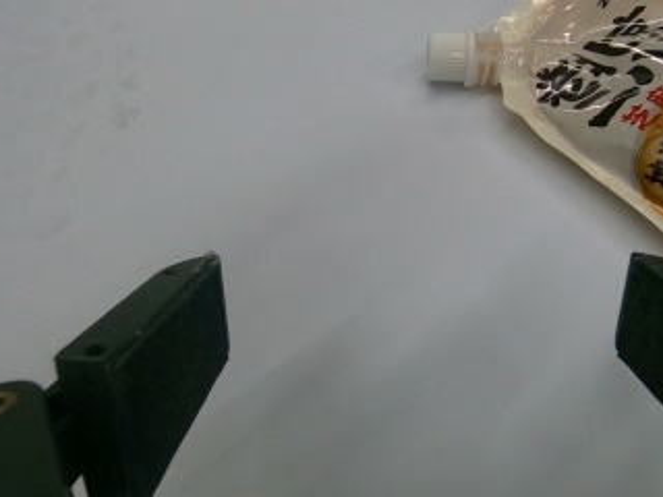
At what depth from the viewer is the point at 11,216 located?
0.179m

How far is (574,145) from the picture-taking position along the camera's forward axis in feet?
0.468

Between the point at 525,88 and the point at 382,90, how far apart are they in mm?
55

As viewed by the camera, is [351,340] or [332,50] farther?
[332,50]

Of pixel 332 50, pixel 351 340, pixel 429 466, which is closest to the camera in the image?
pixel 429 466

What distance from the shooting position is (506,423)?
0.366 ft

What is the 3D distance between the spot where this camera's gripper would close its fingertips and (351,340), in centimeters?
3.0

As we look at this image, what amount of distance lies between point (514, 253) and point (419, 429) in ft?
0.197

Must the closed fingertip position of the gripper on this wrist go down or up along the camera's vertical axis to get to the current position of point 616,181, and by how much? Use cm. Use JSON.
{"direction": "up", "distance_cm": 2.9}

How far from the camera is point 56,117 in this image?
0.205m

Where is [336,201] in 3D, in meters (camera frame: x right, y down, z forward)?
(0.002, -0.016, 0.156)

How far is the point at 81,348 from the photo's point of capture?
6.4 cm

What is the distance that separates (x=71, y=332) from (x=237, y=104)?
0.343 ft

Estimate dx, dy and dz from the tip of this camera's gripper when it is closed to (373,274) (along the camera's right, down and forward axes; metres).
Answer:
(-0.007, 0.001, 0.028)

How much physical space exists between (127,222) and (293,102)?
0.078 m

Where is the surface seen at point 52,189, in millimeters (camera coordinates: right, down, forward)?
(-107, -23, 183)

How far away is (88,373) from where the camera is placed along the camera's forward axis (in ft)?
0.203

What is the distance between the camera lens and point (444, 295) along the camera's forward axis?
13.2 centimetres

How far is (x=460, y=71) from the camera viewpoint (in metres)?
0.166

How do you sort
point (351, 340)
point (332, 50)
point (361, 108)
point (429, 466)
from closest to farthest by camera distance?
point (429, 466), point (351, 340), point (361, 108), point (332, 50)

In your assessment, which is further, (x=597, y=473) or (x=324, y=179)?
(x=324, y=179)

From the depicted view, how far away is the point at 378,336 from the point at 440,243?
3.6 centimetres

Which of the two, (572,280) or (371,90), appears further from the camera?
(371,90)

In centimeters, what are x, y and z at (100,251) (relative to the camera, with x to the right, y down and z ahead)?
(-8.0, 0.1, 16.4)

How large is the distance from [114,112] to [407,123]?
0.410 ft

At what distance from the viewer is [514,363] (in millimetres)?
118

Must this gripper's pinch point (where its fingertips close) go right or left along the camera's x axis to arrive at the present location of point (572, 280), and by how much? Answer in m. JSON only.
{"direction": "right", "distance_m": 0.051}
